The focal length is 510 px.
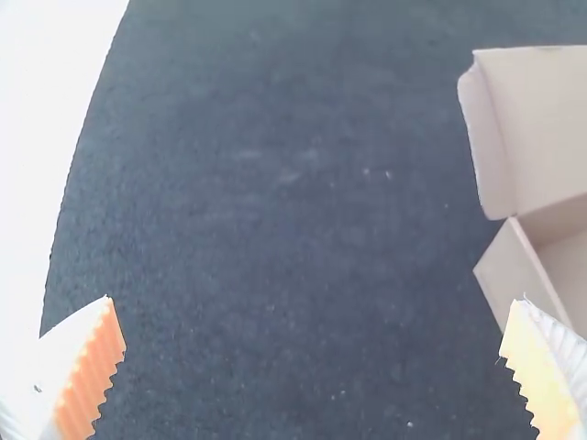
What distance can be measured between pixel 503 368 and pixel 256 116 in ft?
1.067

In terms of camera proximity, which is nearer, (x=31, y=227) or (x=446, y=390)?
(x=446, y=390)

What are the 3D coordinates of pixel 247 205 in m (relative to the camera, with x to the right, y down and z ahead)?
(-0.059, -0.020, 0.431)

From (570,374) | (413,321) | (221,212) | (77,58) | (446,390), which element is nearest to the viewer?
(570,374)

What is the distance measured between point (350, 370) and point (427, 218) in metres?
0.153

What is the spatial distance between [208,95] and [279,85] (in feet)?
0.243

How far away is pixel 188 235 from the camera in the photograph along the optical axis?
0.412 metres

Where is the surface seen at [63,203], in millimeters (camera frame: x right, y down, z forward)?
(-236, -24, 419)

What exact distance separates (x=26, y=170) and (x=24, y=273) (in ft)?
0.401

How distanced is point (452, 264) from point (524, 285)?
0.085 meters

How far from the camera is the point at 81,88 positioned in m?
0.500

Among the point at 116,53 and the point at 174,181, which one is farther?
the point at 116,53

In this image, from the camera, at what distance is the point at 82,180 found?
17.05 inches

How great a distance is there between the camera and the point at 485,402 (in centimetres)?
35.5

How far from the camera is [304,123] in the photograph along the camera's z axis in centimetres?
48.2

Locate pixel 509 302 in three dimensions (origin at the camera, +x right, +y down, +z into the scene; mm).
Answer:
(151, 58, 367)

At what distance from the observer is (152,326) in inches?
14.52

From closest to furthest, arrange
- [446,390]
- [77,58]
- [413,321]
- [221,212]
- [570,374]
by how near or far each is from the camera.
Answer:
[570,374] < [446,390] < [413,321] < [221,212] < [77,58]

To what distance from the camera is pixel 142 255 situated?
1.310 feet

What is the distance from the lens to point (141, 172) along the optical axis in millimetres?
441

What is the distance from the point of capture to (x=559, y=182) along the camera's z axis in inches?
13.58

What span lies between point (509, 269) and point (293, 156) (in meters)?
0.218

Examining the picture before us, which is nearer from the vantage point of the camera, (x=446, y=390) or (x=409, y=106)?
(x=446, y=390)
